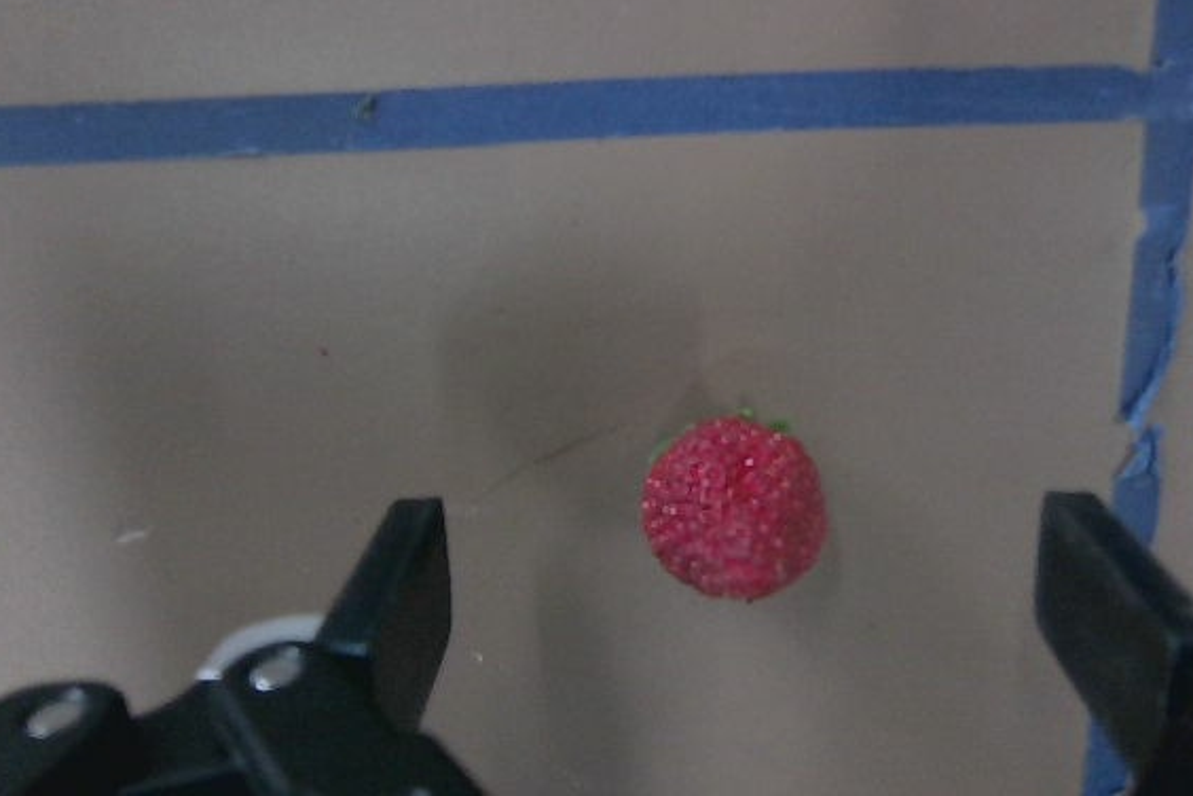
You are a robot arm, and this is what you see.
(1) I'm wondering whether the strawberry is less wide than 5cm. Return a boolean.
Solution: true
